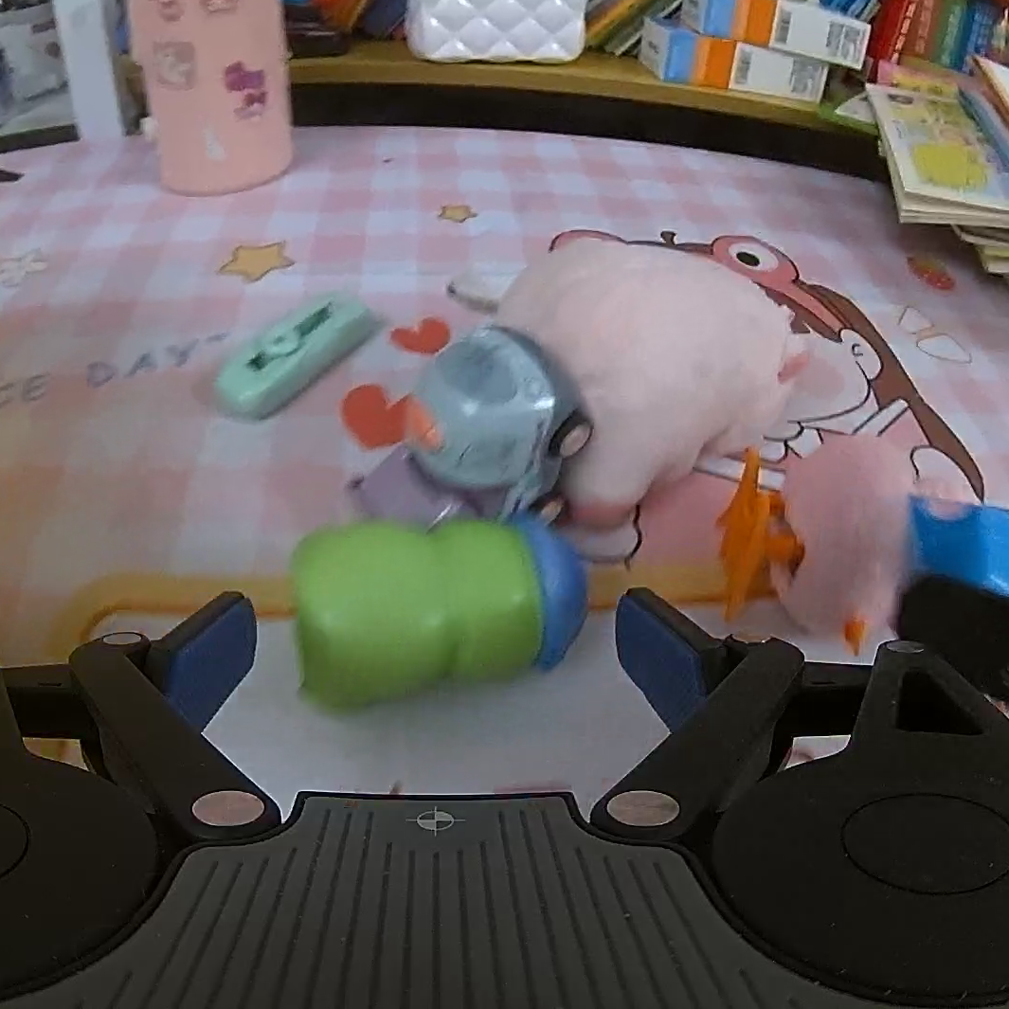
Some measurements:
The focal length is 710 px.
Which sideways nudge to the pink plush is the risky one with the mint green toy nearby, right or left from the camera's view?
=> left
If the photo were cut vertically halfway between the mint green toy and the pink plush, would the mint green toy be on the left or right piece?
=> left
